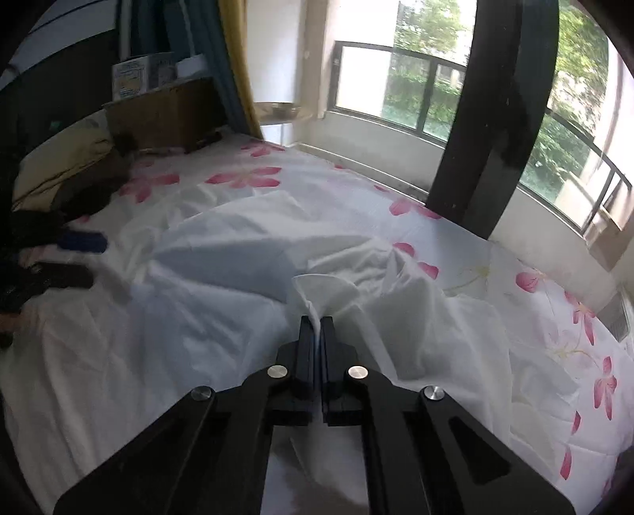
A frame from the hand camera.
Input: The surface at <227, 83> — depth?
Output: ~12.6 in
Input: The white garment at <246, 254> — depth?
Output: ~6.4 in
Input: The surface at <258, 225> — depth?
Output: ~6.9 in
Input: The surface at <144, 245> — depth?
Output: ~8.2 in
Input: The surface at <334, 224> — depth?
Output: ~10.2 in
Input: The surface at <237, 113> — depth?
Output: ~14.5 in
